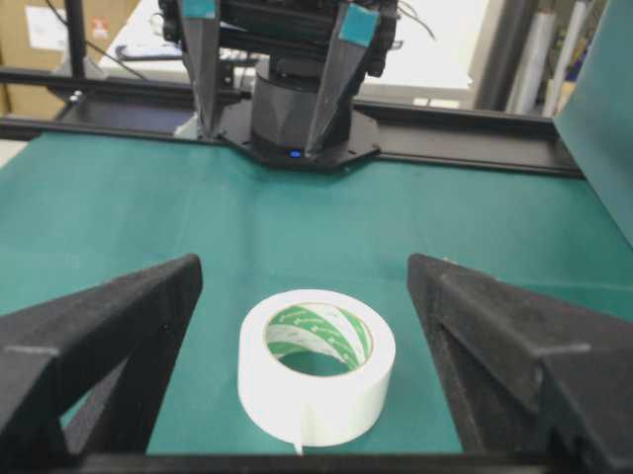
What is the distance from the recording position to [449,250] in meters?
0.637

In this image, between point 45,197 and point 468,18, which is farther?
point 468,18

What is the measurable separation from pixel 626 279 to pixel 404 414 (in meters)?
0.305

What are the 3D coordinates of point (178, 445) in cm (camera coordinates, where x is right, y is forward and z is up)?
(-8.7, 41.7, -13.0)

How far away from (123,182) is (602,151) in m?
0.566

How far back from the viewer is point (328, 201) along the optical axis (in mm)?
701

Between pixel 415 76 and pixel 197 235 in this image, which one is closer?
pixel 197 235

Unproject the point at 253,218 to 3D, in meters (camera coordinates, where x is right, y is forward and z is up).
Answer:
(-0.060, 0.660, 0.028)

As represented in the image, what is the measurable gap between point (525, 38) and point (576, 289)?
7.002 feet

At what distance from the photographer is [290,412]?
405mm

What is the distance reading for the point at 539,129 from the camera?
0.923 m

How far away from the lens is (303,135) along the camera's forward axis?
76.6 centimetres

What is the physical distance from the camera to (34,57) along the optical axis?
7.390ft

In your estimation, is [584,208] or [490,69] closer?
[584,208]

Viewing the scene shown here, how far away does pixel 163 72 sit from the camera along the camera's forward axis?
43.41 inches

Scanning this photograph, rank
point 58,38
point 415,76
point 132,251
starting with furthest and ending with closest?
point 58,38, point 415,76, point 132,251

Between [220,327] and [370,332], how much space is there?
0.133 meters

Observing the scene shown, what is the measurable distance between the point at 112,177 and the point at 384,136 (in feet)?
1.182

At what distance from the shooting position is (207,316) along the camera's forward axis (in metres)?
0.522

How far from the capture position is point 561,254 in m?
0.649

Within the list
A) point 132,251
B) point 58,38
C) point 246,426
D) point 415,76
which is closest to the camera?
point 246,426

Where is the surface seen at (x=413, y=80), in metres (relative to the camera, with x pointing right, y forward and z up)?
(0.182, 1.155, 0.299)

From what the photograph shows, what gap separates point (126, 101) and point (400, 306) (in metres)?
0.546
